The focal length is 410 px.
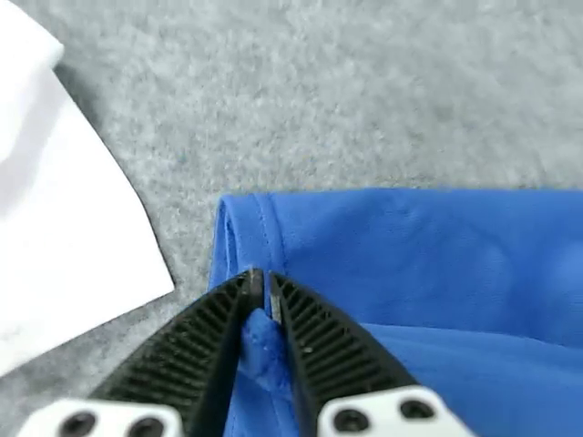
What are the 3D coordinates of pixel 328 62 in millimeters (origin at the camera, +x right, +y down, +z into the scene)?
(24, -75, 207)

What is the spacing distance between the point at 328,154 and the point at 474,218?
0.07 metres

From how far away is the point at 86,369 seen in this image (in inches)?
6.72

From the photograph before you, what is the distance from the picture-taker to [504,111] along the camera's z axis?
0.21 m

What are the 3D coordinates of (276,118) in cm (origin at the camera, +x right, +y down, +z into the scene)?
(-0.2, -4.6, 19.9)

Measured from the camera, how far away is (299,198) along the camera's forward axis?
166 mm

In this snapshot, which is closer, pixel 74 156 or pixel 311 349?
pixel 311 349

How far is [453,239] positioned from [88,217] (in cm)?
15.4

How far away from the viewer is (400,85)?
0.21 metres

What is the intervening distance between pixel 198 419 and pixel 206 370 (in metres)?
0.01

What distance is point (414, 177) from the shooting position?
0.655 ft

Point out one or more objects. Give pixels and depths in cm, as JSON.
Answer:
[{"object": "blue shirt", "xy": [428, 264], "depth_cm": 17.7}, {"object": "white shirt", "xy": [64, 209], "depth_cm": 17.0}]

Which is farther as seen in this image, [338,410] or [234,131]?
[234,131]

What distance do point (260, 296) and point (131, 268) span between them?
75 mm

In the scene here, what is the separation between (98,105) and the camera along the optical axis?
191 mm

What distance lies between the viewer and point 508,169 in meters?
0.21

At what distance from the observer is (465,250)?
17.9 cm
